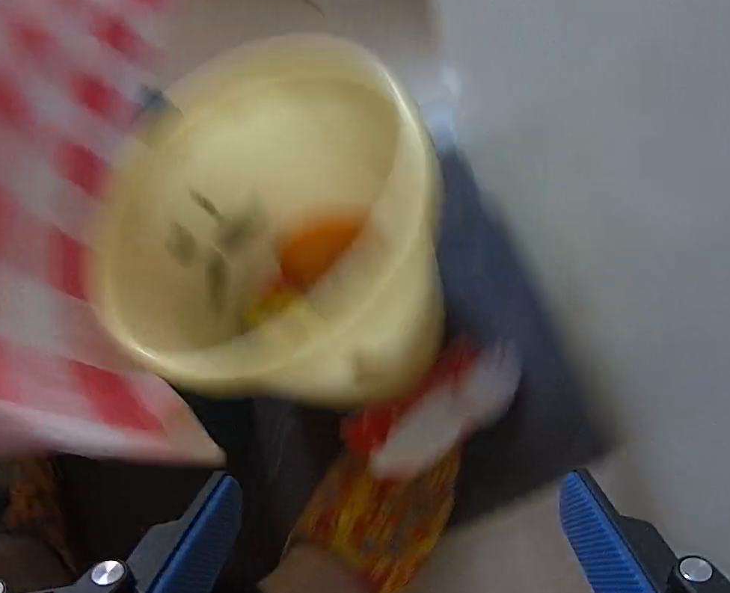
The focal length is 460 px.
What's the camera depth reading for the yellow bin located at (280, 216)?
A. 57.8 cm B. 35.4 cm
Answer: B.
camera to the spot at pixel (197, 276) distance pls
A. 32.9 cm B. 53.7 cm
Answer: A.
I'm trying to figure out if the spot at pixel (607, 532) or the spot at pixel (126, 171) is closer to the camera. Which?
A. the spot at pixel (126, 171) B. the spot at pixel (607, 532)
Answer: B.
Need depth of the spot at pixel (692, 61) from the camera.
A. 15.0 cm B. 9.9 cm
Answer: B.
Please determine how far apart the spot at pixel (692, 61) and the yellow bin located at (280, 216) are.
A. 30.2 cm B. 52.8 cm
Answer: A.
How far does the spot at pixel (178, 158) lie from the point of view of this shot?
A. 63.1 cm B. 301.9 cm C. 28.9 cm D. 138.0 cm
Answer: C.
Which is nearer in depth, the spot at pixel (179, 264) or the spot at pixel (155, 579)?
A. the spot at pixel (179, 264) B. the spot at pixel (155, 579)
Answer: B.
I need the actual distance from the spot at pixel (178, 158) to the spot at pixel (155, 579), not the on-screen one.
A. 225.0 cm B. 28.2 cm C. 112.6 cm D. 56.4 cm
Answer: B.
